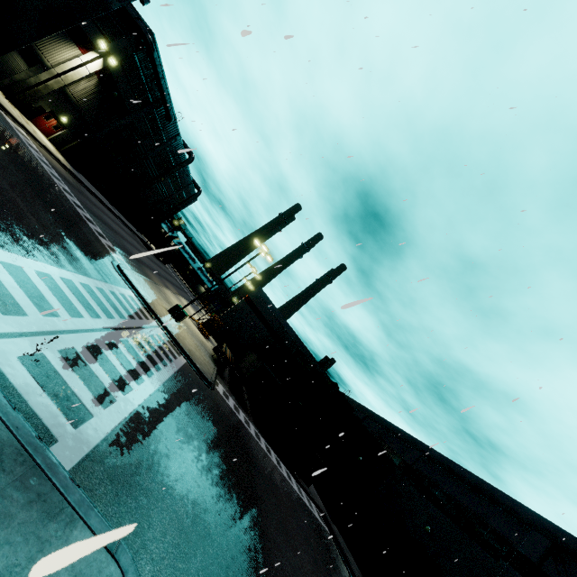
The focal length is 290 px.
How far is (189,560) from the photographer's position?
6.23 meters

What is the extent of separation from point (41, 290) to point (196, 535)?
7.92m

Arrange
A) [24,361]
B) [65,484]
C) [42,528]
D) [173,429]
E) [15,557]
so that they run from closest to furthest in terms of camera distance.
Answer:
[15,557]
[42,528]
[65,484]
[24,361]
[173,429]

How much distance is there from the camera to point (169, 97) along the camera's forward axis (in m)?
37.3

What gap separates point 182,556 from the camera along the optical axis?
6.11 metres

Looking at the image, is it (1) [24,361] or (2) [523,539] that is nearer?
(1) [24,361]

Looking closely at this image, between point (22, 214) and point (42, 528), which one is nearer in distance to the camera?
point (42, 528)

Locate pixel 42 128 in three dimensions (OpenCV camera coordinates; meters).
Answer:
(-25.83, -16.82, 30.33)

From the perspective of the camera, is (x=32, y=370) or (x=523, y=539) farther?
(x=523, y=539)

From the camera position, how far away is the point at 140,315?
54.6ft

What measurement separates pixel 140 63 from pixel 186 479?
39.6m

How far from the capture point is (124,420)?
25.3ft

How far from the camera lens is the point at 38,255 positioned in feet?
32.7

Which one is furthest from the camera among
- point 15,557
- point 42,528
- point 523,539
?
point 523,539

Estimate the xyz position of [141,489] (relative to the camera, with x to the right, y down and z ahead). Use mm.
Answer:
(-3277, 4460, 6414)

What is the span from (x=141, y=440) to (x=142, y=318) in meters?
10.2

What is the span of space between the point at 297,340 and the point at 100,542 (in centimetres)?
4793

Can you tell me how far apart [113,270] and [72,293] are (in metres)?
8.82

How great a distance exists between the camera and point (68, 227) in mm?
15938

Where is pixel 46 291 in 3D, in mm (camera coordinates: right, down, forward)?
(-7329, 96, 8734)

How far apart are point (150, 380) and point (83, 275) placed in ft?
18.8

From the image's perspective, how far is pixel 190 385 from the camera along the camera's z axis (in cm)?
1596

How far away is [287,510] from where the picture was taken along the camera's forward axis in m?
15.9
